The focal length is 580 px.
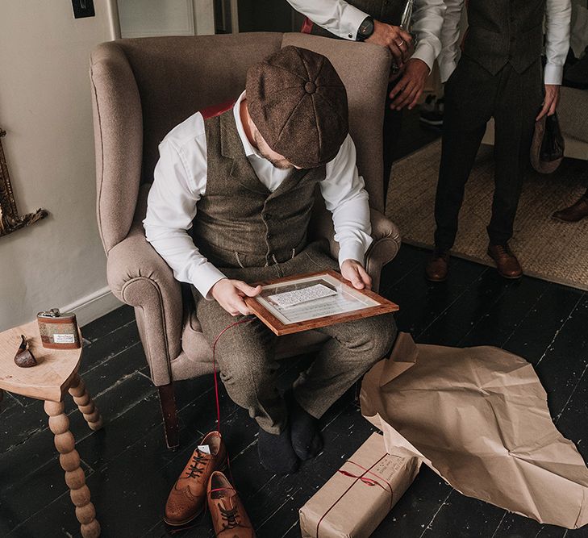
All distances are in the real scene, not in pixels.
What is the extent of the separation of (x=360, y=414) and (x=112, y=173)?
939 mm

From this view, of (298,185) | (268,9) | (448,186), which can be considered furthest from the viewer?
(268,9)

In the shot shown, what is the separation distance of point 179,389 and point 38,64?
1.02 meters

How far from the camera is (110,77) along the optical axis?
1.39 metres

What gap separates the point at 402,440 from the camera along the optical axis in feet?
4.56

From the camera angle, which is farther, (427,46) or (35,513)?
(427,46)

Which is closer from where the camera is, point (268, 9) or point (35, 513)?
point (35, 513)

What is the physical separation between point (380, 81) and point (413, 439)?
98cm

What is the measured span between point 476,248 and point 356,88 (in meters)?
1.20

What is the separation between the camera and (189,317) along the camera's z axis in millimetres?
1430

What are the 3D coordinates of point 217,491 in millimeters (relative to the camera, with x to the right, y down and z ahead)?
(-176, 510, 1335)

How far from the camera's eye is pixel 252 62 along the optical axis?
67.4 inches

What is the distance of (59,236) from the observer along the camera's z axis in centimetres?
188

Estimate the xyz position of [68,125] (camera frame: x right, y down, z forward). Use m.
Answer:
(-0.69, -0.44, 1.77)

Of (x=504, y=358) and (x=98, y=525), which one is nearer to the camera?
(x=98, y=525)

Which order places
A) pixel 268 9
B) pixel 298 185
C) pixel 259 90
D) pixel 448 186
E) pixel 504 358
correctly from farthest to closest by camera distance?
pixel 268 9 > pixel 448 186 > pixel 504 358 > pixel 298 185 > pixel 259 90

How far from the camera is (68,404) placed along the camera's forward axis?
5.57 feet

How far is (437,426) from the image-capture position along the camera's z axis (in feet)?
5.18

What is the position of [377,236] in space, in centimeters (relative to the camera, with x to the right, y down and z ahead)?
(22, -9, 154)

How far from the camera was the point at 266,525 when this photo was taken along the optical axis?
134cm

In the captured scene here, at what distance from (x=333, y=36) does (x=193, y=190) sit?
0.77 metres

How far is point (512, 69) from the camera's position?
6.51 ft

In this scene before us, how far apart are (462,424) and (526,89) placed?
119 centimetres
